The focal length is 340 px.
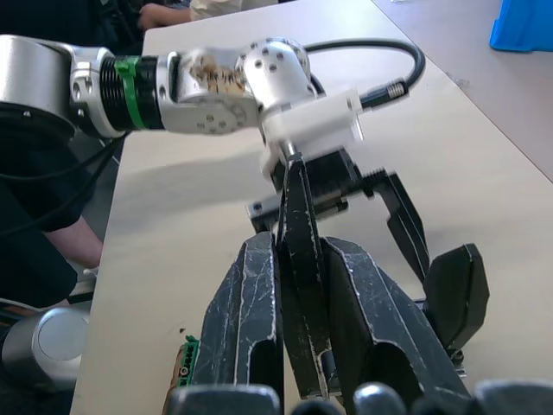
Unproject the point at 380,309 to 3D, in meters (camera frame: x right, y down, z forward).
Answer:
(0.019, 0.019, 0.064)

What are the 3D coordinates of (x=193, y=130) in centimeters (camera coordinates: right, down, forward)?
(-7.2, -6.5, 28.0)

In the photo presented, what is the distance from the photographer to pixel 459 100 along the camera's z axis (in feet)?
1.144

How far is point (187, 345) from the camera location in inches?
8.44

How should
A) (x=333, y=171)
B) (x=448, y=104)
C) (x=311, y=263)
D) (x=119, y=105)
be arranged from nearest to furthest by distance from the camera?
(x=311, y=263) < (x=333, y=171) < (x=119, y=105) < (x=448, y=104)

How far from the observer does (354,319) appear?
6.5 cm

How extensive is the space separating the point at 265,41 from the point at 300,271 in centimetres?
23.1

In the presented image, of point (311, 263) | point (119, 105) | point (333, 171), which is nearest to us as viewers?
point (311, 263)

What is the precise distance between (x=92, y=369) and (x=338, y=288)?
219mm

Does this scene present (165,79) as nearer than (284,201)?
No

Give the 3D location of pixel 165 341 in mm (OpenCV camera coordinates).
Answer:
(-78, 89, 228)

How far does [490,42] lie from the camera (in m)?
0.424

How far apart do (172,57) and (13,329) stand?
0.345 m

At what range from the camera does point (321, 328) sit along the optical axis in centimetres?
8.6

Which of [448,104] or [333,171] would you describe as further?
[448,104]

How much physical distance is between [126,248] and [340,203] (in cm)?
18.5

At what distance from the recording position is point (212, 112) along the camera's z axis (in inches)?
10.46

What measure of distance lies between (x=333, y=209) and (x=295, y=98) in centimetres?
9.0

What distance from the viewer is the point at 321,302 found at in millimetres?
85

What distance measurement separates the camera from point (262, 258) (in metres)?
0.077

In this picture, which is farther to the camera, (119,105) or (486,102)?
(486,102)

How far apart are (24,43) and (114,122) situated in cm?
7.7

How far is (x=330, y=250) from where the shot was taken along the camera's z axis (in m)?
0.085
